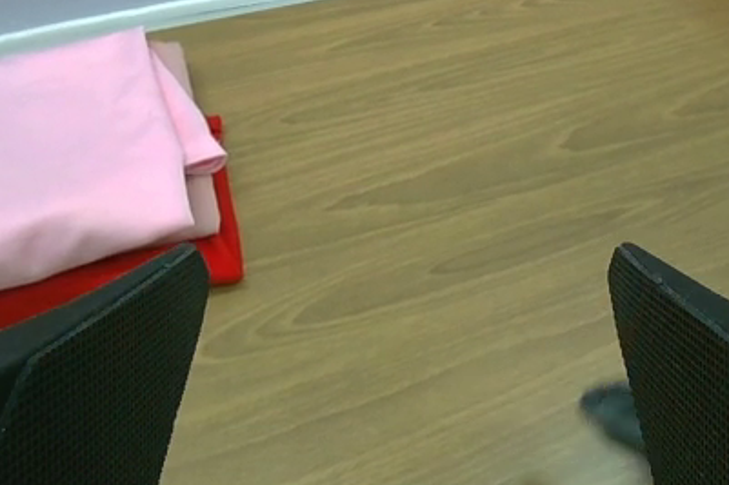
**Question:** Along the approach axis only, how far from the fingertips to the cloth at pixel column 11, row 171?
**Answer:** Moving straight along its axis, the tool tip reaches the level of the cloth at pixel column 11, row 171 after 18.9 centimeters.

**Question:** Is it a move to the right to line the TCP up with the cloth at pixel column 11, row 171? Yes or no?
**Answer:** no

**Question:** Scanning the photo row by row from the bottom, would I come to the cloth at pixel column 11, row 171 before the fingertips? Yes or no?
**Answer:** No.

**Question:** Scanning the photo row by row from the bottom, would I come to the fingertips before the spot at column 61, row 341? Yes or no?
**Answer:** No.

